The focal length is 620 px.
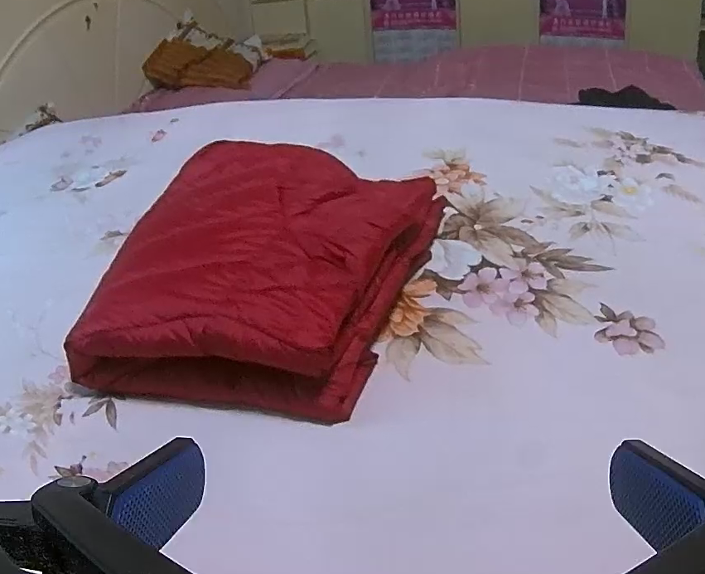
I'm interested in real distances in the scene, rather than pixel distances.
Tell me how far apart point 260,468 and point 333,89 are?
5.767ft

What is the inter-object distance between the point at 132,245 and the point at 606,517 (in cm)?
40.7

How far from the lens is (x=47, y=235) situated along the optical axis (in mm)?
665

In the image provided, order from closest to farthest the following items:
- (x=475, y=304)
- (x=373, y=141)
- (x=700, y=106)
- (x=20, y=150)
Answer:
(x=475, y=304)
(x=373, y=141)
(x=20, y=150)
(x=700, y=106)

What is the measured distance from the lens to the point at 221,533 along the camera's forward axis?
32.7 cm

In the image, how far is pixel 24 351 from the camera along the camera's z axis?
487 mm

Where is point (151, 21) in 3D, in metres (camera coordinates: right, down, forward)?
(-0.716, -0.917, 1.936)

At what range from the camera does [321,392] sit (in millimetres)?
384

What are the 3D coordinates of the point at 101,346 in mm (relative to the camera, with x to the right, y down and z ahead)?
(-175, 40, 405)

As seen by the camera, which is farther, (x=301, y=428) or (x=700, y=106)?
(x=700, y=106)

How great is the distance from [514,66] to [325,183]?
1624 millimetres

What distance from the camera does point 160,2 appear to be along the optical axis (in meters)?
1.976

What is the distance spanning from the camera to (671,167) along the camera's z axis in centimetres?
63.9

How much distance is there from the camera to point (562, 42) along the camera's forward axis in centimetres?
247.1

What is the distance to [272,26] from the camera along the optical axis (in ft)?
9.015

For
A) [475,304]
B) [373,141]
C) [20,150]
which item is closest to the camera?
[475,304]

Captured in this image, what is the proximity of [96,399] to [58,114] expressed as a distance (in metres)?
1.443

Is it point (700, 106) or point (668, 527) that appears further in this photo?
point (700, 106)

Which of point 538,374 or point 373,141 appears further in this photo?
point 373,141

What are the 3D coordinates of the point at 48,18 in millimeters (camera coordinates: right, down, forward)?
(-867, -743, 1468)

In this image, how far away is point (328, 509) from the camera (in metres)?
0.334

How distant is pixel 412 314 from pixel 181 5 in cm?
206.9

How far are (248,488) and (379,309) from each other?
159mm
